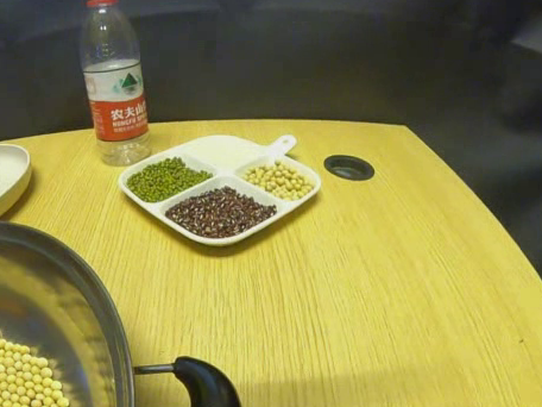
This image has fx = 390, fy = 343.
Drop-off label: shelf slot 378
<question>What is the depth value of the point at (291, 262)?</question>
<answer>28.4 cm</answer>
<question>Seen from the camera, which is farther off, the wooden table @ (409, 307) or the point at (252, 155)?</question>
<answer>The point at (252, 155)</answer>
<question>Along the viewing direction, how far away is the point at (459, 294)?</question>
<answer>26.7 cm</answer>
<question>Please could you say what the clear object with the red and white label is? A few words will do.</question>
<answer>A plastic water bottle</answer>
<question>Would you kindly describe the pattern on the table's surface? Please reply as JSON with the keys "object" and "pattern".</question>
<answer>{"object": "table", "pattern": "wood grain"}</answer>
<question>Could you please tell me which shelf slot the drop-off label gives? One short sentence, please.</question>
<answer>The drop-off label gives shelf slot 378.</answer>
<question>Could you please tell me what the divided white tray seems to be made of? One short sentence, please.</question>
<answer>It seems to be made of plastic.</answer>
